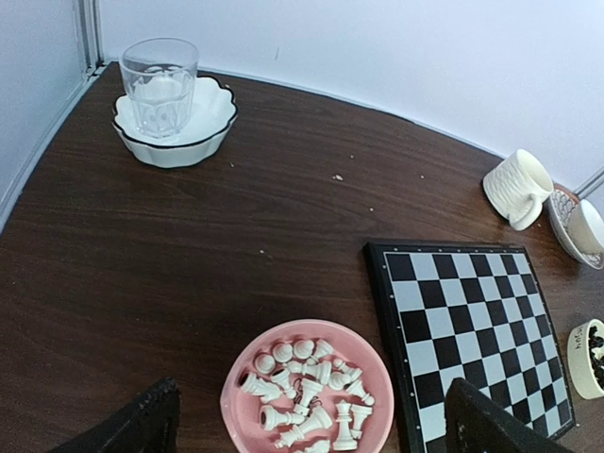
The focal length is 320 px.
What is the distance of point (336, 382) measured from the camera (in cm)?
23.5

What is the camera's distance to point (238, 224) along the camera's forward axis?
0.31 meters

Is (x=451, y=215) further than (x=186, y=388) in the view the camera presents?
Yes

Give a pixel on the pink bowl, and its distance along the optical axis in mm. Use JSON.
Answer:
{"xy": [247, 359], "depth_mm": 213}

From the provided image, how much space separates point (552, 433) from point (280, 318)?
36.8 cm

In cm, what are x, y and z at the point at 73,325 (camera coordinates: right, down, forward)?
(-19.7, 7.5, 20.7)

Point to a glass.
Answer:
(159, 85)

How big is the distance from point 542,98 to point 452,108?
20.2 centimetres

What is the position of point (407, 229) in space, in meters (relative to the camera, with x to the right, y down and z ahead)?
(0.117, -0.007, 0.370)

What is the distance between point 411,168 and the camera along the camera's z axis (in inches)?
17.23

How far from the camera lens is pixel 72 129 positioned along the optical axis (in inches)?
11.86

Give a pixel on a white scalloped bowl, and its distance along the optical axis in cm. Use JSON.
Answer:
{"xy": [203, 127], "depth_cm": 34.5}

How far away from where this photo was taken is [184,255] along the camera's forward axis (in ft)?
0.89

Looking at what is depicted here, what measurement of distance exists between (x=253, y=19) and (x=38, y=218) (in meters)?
0.38

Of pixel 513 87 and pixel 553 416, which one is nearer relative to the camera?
pixel 553 416

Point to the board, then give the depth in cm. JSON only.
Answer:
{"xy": [472, 326], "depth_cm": 30.6}

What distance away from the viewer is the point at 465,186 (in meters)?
0.46

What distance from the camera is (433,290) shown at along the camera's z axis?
12.35 inches

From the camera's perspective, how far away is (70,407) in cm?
17.3

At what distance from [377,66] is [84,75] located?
48.2 centimetres

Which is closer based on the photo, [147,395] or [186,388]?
[147,395]
